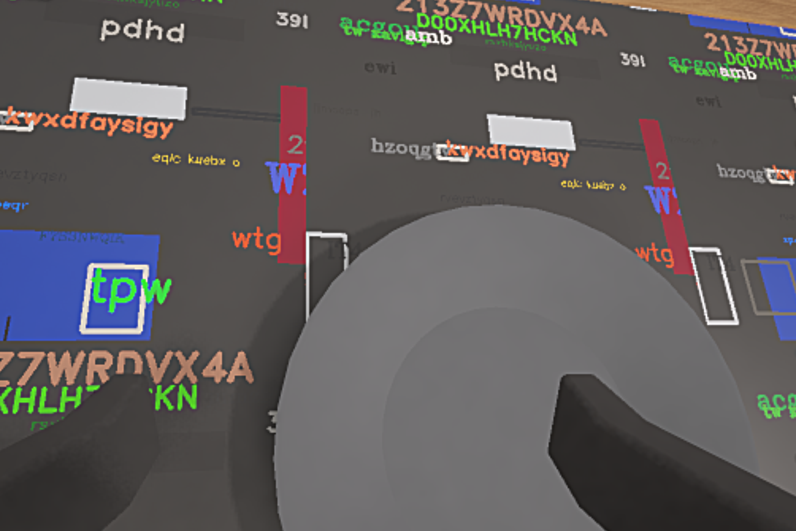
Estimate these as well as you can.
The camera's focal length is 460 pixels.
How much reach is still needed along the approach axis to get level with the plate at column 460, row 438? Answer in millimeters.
About 83 mm

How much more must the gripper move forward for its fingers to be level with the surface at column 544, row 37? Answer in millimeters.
About 236 mm

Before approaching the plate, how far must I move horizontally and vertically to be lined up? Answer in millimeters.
Right by 46 mm and down by 72 mm

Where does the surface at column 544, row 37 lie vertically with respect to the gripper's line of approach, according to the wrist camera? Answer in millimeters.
Up by 106 mm

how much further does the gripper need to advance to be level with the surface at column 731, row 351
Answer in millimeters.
About 132 mm

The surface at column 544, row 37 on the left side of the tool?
No

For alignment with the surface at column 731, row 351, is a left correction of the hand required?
No

